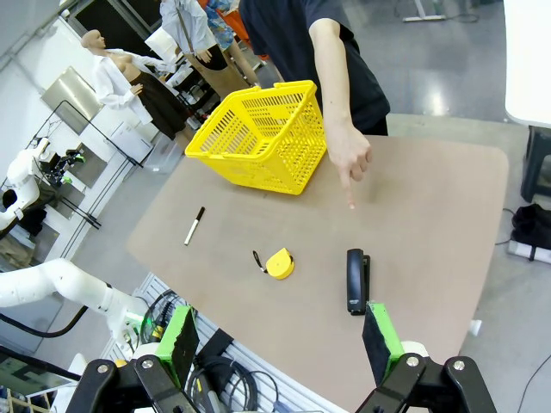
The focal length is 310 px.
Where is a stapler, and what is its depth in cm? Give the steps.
Location: (356, 280)
Edge pixels: (358, 249), (358, 315)
Apparent size = 315 - 249 = 66 px
True size ~ 12.0 cm
Distance = focal length * true size / apparent size = 310 * 12.0 / 66 = 56.4 cm
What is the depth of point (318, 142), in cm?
77.8
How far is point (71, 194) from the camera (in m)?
3.83
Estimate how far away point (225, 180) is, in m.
1.01
